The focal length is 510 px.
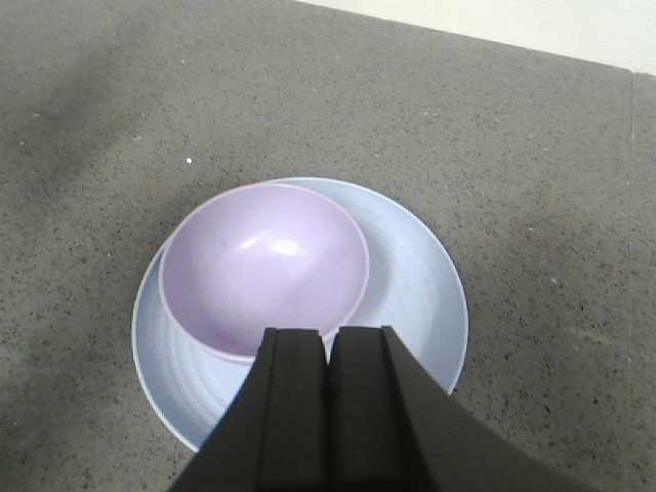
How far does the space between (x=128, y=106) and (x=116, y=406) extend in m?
0.298

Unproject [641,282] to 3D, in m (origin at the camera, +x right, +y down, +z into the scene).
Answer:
(0.239, 0.041, 0.392)

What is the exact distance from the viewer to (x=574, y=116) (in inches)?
19.78

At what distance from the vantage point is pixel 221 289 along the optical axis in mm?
367

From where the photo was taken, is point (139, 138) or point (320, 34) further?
point (320, 34)

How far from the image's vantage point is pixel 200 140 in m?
0.475

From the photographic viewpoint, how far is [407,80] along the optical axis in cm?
53.2

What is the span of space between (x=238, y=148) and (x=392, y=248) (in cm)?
17.9

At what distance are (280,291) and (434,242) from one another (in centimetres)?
11.9

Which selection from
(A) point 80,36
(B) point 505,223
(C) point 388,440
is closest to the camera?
(C) point 388,440

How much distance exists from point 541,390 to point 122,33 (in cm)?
54.9

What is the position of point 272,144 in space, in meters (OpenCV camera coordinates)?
(-0.052, -0.080, 0.474)

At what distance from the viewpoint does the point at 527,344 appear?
0.359m

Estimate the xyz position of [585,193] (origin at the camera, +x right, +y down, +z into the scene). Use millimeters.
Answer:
(223, -31, 444)

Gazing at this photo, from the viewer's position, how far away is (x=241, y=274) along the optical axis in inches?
14.93

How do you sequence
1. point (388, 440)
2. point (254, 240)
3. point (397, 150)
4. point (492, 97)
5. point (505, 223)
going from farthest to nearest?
point (492, 97) → point (397, 150) → point (505, 223) → point (254, 240) → point (388, 440)

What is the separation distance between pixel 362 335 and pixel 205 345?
20.1cm

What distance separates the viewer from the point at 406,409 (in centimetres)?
8.1

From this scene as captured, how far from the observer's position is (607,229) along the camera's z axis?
16.60 inches

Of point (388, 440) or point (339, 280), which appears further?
point (339, 280)

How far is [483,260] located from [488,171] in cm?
9.8

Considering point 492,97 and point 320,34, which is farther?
point 320,34

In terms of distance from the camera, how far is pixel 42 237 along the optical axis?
1.334 ft
